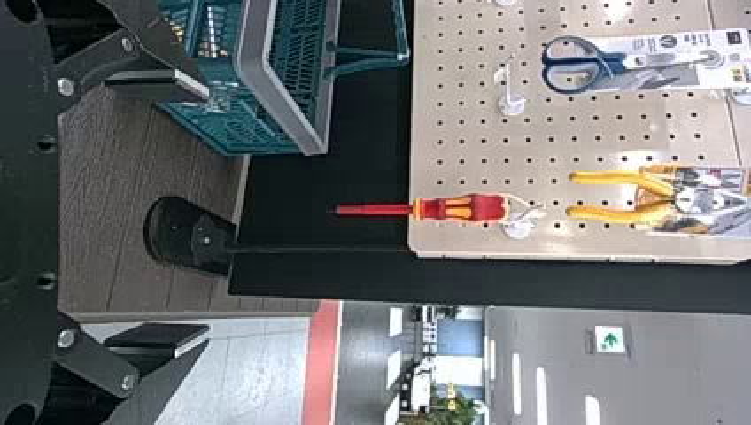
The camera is 376 mm above the table.
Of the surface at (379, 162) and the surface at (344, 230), the surface at (379, 162) is higher.
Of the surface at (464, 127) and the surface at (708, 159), the surface at (708, 159) is higher.
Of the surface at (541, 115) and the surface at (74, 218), the surface at (541, 115) is higher.
